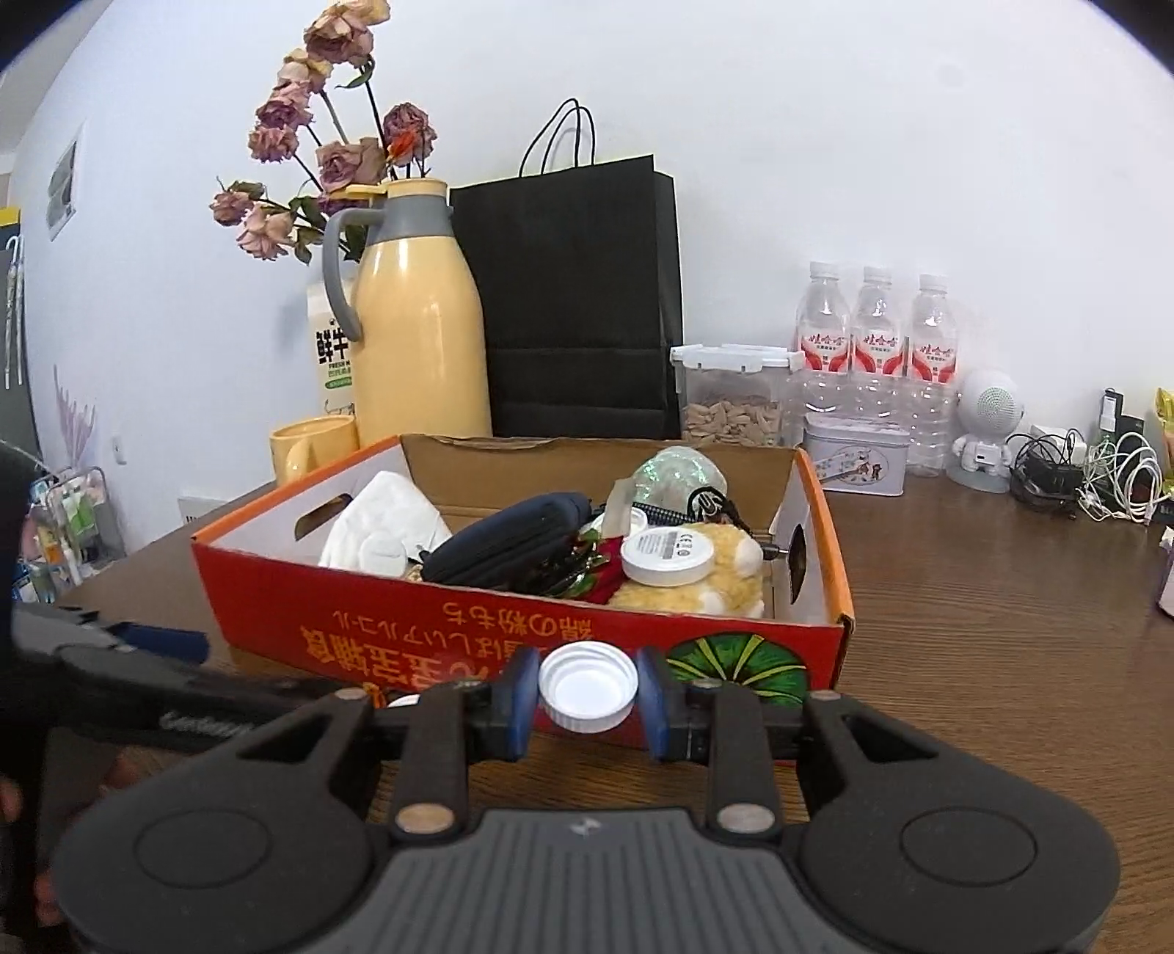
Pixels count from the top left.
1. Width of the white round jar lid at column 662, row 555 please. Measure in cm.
3.9 centimeters.
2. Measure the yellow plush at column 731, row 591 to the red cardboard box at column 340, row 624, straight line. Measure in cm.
17.8 centimeters.
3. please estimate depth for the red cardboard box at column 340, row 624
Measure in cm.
22.6 centimeters.
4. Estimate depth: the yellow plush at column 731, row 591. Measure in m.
0.242 meters.
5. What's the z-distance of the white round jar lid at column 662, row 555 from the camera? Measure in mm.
228 millimeters.
